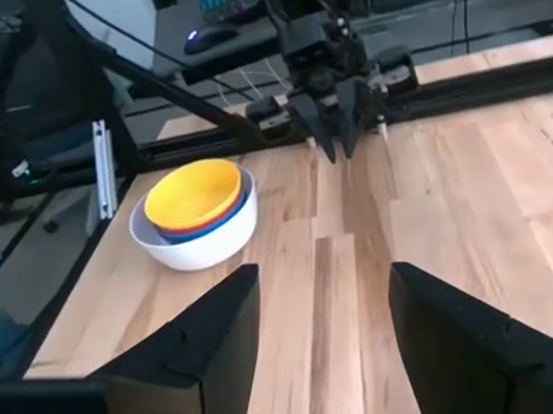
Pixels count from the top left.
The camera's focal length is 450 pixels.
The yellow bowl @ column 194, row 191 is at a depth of 568 millimeters.
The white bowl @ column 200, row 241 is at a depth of 491 millimeters.
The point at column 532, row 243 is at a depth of 432 millimeters.
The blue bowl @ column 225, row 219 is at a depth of 504 millimeters.
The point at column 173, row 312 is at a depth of 501 millimeters.
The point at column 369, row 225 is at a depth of 518 millimeters.
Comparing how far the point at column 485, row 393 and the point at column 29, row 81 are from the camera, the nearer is the point at column 485, row 393.
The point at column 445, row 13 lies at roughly 3288 millimeters from the camera.
